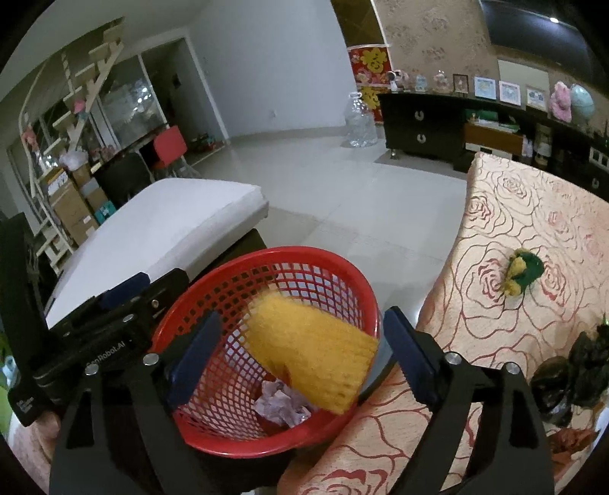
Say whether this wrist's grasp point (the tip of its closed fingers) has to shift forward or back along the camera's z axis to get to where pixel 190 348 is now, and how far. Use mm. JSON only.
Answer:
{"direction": "back", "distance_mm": 50}

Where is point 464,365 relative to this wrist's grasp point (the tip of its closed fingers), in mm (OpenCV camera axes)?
(58, 5, -67)

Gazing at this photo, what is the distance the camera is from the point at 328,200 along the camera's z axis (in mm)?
1203

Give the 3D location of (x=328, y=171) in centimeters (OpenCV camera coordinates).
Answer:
(16.9, -51.4, 146.3)

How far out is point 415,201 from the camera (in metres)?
0.996

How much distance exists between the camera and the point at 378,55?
119.4 cm

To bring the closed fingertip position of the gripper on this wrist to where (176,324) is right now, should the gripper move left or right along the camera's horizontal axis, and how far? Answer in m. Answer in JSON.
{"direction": "left", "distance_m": 0.135}

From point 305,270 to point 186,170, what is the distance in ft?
8.653

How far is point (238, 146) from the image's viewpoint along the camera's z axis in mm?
2861

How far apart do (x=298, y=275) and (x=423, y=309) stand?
0.481ft

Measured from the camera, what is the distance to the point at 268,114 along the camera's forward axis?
241.1 cm

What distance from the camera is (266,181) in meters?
1.631

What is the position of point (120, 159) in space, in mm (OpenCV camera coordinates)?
(-1664, -835, 1558)

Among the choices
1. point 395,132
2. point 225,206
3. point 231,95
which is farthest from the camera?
point 231,95

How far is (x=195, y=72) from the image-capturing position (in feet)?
8.335

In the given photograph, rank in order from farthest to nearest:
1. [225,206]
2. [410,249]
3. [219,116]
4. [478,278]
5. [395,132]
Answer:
[219,116] > [395,132] > [410,249] > [225,206] > [478,278]

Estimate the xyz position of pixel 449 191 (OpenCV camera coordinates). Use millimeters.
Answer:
(732, -293, 976)

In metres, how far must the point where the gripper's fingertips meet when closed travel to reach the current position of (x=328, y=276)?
0.101

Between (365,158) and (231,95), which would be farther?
(231,95)

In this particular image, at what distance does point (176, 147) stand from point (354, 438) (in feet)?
8.175

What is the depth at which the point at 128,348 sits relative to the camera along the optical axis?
90 millimetres

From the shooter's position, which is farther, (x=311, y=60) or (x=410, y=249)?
(x=311, y=60)

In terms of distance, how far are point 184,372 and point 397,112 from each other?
1.448 metres

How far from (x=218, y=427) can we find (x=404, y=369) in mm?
208

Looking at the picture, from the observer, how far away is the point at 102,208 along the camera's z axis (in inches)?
62.41

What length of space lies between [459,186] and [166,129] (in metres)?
3.195

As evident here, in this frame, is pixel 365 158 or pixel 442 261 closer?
pixel 442 261
